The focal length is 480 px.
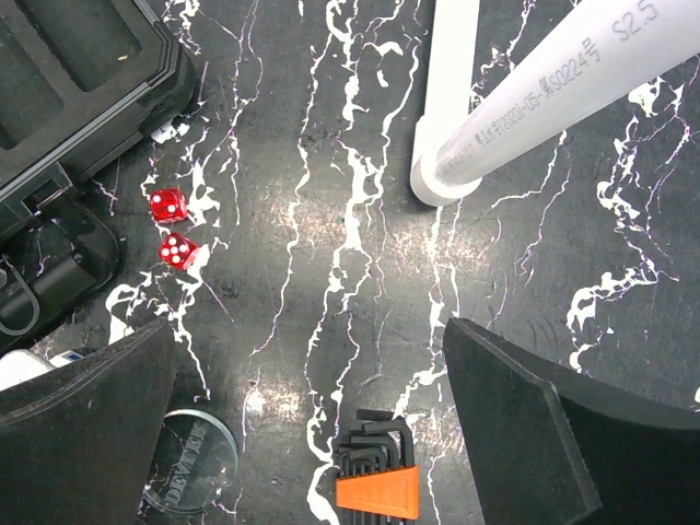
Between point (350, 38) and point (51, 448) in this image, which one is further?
point (350, 38)

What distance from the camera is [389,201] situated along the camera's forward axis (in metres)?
0.300

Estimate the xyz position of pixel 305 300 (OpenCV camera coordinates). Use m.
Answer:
(-0.028, 0.024, 0.295)

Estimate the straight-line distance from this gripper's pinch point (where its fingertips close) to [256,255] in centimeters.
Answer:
15.5

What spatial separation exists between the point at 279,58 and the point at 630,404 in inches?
11.08

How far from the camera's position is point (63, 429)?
0.257 feet

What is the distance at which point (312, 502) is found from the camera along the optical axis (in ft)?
0.954

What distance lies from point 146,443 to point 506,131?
145 mm

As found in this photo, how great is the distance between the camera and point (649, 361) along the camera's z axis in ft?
1.003

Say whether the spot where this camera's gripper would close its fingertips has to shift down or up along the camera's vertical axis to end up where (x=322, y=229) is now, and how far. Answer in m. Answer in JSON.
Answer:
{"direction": "up", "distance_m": 0.041}

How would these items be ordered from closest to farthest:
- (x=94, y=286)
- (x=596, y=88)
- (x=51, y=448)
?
1. (x=51, y=448)
2. (x=596, y=88)
3. (x=94, y=286)

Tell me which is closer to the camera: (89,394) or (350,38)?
(89,394)

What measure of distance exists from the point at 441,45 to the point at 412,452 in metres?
0.245

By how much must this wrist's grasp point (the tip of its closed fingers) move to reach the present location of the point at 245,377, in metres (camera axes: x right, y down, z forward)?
(-0.053, 0.051, 0.143)

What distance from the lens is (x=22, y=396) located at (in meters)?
0.081

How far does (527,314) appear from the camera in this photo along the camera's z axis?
0.303 meters

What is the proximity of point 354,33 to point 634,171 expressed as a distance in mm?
197

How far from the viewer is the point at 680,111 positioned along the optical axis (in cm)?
31.2

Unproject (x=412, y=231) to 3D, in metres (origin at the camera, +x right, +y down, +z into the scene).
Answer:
(0.038, -0.019, 0.300)

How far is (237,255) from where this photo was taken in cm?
29.3

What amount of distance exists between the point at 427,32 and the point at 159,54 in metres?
0.165

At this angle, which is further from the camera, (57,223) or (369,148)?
(369,148)

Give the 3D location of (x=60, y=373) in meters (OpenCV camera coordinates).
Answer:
(-0.060, 0.023, 0.093)

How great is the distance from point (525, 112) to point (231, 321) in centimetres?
21.0

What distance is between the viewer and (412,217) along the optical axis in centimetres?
30.1

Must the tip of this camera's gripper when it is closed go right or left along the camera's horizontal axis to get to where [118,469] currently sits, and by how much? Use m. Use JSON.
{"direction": "left", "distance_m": 0.039}

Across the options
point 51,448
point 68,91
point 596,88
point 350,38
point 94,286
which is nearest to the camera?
point 51,448
